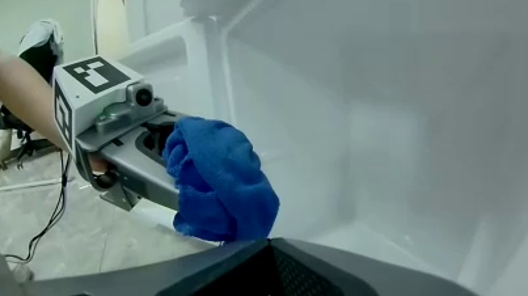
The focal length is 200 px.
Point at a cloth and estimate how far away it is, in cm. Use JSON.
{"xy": [223, 178], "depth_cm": 12.8}
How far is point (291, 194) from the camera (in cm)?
27.7
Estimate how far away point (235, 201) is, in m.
0.126
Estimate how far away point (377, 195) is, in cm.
25.8
